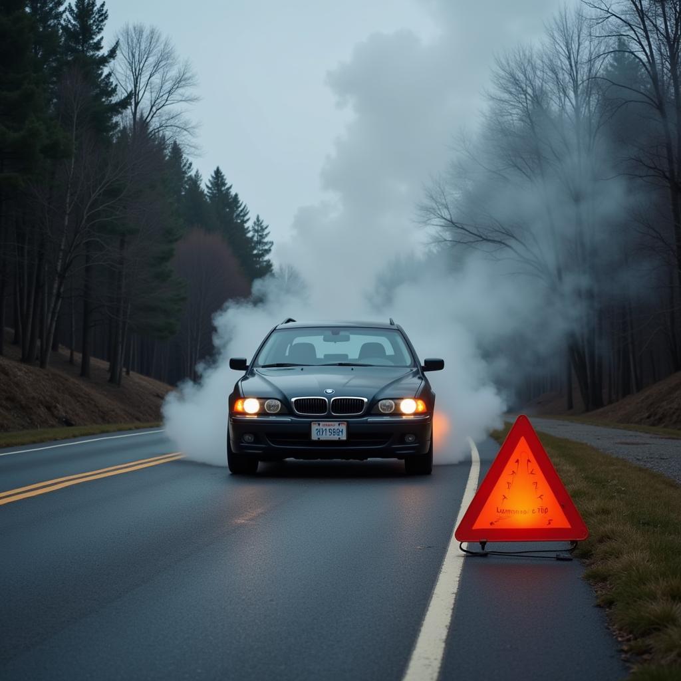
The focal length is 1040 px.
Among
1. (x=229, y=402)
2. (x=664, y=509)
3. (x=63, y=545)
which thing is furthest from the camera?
(x=229, y=402)

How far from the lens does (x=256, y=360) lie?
497 inches

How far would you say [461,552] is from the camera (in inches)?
274

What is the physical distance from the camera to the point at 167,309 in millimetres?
57938

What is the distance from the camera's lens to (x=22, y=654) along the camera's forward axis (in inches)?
173

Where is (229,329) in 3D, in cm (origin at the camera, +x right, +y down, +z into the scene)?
(-191, -19, 1778)

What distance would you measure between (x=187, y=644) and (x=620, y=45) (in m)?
47.7

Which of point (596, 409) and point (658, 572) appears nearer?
point (658, 572)

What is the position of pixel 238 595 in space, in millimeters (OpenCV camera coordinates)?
(-546, 1364, 5555)

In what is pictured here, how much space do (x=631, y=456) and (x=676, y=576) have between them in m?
10.4

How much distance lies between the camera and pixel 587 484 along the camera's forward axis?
10.4 m

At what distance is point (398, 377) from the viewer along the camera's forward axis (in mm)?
11719

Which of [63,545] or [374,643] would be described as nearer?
[374,643]

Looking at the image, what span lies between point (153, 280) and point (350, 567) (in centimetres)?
5121

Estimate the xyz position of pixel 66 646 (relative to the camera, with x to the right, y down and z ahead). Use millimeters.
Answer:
(-1194, 1333, 4531)

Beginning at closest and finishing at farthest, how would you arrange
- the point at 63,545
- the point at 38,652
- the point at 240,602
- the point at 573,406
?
the point at 38,652 → the point at 240,602 → the point at 63,545 → the point at 573,406

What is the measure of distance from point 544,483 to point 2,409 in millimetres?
22393

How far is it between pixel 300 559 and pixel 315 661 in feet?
7.68

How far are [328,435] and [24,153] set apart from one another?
24.2 meters

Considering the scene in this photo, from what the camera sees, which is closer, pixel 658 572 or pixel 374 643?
pixel 374 643

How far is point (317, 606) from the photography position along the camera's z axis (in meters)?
5.32

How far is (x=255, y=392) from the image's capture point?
1119 centimetres

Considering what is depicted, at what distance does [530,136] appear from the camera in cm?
4191
